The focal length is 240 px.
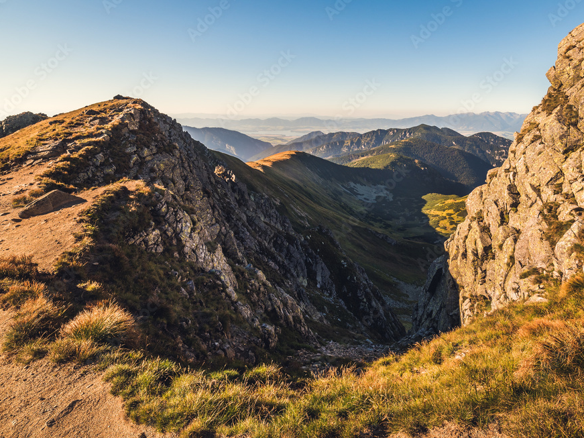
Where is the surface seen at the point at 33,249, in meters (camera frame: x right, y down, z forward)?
(-16.16, 1.89, 15.42)

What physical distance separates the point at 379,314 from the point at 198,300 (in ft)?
156

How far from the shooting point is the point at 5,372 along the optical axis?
8.23 m

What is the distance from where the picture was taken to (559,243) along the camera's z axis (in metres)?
19.2

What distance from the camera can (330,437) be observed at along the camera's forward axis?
258 inches

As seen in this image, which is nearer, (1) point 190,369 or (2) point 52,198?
(1) point 190,369

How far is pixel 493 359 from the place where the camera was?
27.2 ft

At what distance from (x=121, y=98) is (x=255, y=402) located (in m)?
68.2

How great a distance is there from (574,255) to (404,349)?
16.0m

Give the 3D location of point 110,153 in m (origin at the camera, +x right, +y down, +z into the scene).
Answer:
(-23.66, -8.51, 32.05)

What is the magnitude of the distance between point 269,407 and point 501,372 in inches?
287

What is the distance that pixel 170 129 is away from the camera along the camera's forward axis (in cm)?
4856

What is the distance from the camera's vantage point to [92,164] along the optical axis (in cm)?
2953

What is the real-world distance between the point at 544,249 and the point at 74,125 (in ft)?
212

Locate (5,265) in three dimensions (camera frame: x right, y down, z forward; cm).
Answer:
(-1490, 244, 1280)

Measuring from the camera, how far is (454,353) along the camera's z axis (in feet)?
37.8

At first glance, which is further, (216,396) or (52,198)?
(52,198)

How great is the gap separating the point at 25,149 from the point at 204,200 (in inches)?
927

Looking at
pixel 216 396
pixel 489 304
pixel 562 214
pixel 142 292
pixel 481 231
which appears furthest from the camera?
pixel 481 231

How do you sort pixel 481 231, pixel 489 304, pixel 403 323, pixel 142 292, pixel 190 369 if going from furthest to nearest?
pixel 403 323
pixel 481 231
pixel 489 304
pixel 142 292
pixel 190 369

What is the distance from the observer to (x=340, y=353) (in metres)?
26.3

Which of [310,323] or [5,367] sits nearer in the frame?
[5,367]

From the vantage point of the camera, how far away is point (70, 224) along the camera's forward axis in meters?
18.3
